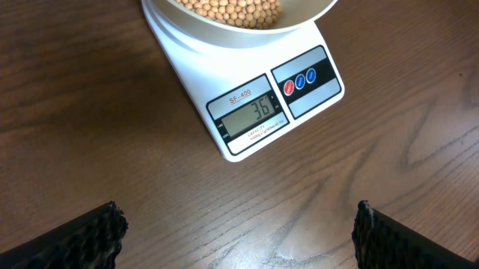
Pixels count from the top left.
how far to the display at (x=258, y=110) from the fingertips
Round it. About 15 centimeters
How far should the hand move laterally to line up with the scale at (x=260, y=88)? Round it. 2 centimeters right
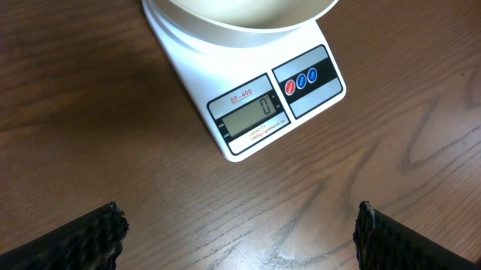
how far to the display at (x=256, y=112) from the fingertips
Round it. About 15 centimeters
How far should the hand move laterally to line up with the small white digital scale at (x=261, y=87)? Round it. 2 centimeters right
